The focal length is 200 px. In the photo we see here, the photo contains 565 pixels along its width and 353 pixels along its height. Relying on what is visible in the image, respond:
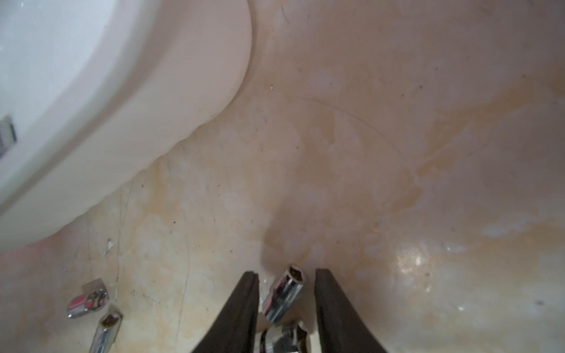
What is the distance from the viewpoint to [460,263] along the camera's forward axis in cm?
8.7

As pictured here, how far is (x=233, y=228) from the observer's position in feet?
0.38

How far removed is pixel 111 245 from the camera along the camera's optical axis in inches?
5.56

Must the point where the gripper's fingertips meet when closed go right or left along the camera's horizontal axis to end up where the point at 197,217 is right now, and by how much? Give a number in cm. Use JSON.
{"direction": "left", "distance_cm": 5.4}

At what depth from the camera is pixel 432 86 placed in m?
0.09

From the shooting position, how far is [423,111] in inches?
3.39

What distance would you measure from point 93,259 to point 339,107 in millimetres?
198

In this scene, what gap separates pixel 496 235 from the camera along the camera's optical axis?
0.271 feet

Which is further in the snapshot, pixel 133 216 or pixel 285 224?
pixel 133 216

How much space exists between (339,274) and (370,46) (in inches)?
4.05

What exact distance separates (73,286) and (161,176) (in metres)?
0.12

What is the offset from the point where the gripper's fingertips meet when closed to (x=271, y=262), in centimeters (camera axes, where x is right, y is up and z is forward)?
(-0.8, 0.5, 1.5)

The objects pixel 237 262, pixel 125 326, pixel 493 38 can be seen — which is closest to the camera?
pixel 493 38

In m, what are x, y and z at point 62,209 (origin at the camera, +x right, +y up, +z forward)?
(-0.122, -0.019, 0.108)

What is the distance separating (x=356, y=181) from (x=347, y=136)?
0.02 meters

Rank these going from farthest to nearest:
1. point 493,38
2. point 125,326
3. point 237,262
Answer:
point 125,326, point 237,262, point 493,38

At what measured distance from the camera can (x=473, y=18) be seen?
7.9cm

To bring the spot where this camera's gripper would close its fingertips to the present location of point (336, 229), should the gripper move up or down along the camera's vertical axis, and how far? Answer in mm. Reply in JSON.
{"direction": "up", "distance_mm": 24}

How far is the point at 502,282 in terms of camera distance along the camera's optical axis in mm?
83

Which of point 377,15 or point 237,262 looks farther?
point 237,262

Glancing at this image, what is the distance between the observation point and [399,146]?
0.294 ft

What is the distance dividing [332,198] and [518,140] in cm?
7.6

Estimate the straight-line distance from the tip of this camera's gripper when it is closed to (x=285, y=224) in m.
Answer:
0.03

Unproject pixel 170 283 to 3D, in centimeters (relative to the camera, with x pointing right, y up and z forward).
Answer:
(-7.5, -6.8, 13.0)

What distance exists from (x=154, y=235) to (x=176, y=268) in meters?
0.03

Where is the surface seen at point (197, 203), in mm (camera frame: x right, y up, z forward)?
(-53, -17, 120)

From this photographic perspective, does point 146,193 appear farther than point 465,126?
Yes
